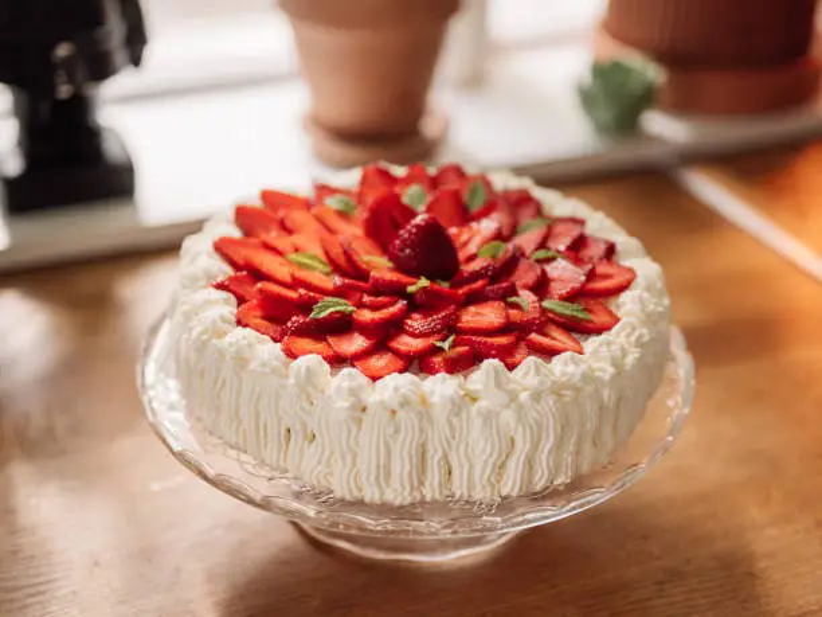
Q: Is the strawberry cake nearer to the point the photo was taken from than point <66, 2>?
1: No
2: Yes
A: 2
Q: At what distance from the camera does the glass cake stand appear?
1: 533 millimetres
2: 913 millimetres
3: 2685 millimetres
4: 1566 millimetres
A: 2
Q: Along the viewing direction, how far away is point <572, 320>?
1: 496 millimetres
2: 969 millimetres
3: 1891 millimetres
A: 2
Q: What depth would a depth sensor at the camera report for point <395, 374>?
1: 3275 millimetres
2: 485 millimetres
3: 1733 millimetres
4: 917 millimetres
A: 4
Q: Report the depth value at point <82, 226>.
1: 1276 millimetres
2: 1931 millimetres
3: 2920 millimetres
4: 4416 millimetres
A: 1
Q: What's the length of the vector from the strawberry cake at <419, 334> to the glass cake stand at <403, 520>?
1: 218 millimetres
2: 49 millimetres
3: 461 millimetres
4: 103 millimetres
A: 4
